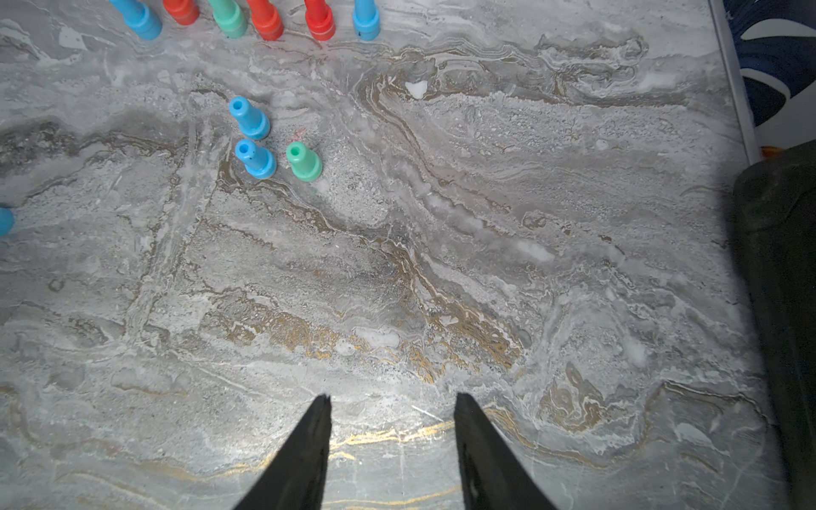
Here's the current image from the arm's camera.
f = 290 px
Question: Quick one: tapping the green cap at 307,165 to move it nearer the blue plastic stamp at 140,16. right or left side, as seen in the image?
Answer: right

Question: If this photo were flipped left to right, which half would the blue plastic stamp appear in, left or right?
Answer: right

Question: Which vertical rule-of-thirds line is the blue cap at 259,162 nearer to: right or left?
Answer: left

